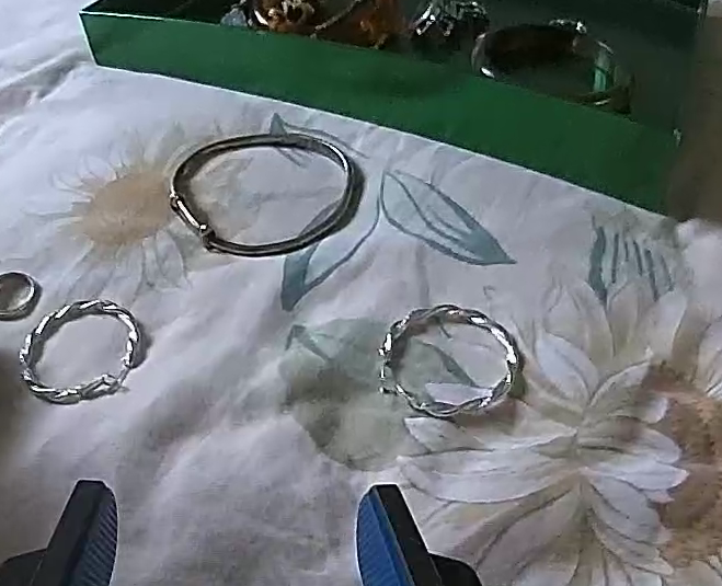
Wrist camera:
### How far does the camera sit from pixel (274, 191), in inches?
approx. 9.8 in

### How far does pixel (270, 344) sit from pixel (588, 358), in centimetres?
approx. 9.3 cm

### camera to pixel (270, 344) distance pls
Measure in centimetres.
approx. 19.6 cm

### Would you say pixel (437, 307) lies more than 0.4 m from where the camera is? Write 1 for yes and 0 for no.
0

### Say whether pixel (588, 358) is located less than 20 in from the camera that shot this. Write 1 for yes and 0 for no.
1

